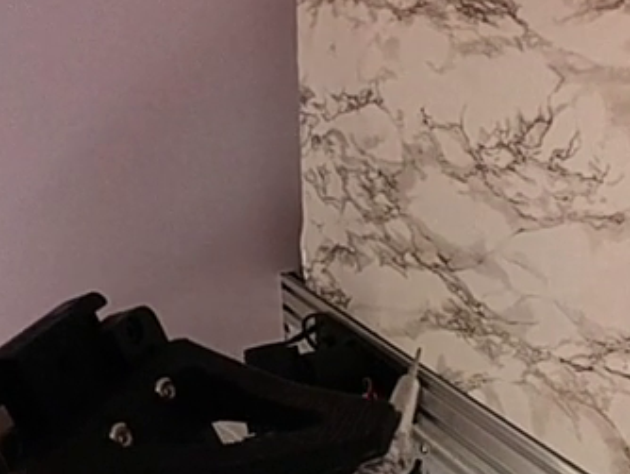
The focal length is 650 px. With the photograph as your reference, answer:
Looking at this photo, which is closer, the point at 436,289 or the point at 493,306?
the point at 493,306

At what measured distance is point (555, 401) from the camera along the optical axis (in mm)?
419

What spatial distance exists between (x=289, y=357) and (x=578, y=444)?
31.7cm

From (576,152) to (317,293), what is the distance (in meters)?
0.44

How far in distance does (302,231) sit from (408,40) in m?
0.31

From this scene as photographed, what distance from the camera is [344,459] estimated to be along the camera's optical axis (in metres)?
0.13

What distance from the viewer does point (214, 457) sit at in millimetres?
133

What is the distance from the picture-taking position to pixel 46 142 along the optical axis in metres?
0.69

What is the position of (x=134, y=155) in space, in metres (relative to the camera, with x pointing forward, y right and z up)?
(0.740, -0.210, 0.096)

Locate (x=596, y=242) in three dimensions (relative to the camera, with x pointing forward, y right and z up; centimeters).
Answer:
(37.1, 17.1, -0.2)

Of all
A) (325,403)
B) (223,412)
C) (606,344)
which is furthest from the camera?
(606,344)

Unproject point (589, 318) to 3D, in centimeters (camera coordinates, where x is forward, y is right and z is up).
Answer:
(38.3, 17.3, -5.0)

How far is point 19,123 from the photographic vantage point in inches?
26.66

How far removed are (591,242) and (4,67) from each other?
0.62m

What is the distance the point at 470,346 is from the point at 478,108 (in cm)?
18.7

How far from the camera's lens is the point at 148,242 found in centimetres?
76.8

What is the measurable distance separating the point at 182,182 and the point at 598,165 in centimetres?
52.2

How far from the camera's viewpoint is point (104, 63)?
701 millimetres

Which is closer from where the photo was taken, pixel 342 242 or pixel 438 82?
pixel 438 82

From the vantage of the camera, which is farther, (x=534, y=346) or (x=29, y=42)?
(x=29, y=42)

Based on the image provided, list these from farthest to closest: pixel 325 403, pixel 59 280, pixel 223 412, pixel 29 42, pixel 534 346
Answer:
pixel 59 280, pixel 29 42, pixel 534 346, pixel 223 412, pixel 325 403

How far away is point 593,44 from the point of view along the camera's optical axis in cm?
35.1

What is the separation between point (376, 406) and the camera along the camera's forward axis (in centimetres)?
13.9
